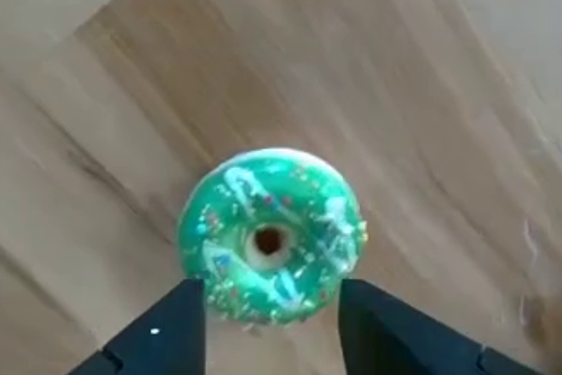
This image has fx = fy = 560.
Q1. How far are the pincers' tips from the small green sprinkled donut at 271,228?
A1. 0.035 m.

